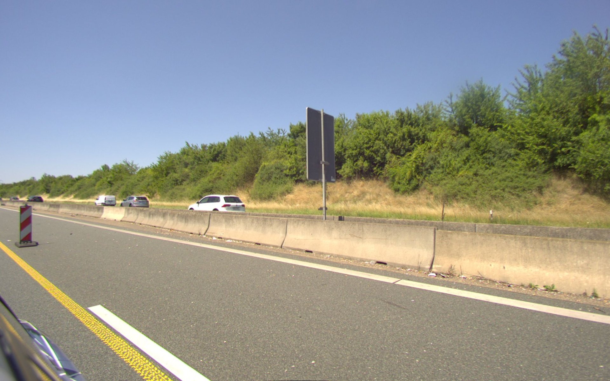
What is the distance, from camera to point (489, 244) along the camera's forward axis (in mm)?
5367

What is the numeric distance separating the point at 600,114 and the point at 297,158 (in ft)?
102

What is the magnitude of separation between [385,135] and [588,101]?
17.0 m

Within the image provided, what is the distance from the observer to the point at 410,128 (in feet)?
110

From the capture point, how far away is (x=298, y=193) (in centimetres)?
4016

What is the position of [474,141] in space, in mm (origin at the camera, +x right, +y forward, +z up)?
(16280, 29573, 4335)

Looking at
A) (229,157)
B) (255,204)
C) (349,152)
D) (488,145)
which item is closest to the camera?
(255,204)

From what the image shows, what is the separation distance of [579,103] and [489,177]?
10449mm

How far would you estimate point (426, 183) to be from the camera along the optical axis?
31.1 metres

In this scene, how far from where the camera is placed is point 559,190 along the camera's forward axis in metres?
24.2

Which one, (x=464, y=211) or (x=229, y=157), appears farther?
(x=229, y=157)

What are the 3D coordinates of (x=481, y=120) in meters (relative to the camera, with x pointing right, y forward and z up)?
(18.46, 32.30, 6.80)

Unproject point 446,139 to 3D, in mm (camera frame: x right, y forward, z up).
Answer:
(14612, 31760, 4881)

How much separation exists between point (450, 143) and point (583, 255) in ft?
97.5

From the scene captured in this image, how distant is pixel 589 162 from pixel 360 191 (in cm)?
1871

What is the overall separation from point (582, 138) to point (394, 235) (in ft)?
83.8

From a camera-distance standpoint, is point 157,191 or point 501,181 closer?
point 501,181

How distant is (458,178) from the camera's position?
28507 mm

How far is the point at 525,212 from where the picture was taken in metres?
23.2

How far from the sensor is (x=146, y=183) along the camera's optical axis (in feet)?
234

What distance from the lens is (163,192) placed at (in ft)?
202

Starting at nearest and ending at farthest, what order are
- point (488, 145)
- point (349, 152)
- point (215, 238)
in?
point (215, 238) → point (488, 145) → point (349, 152)
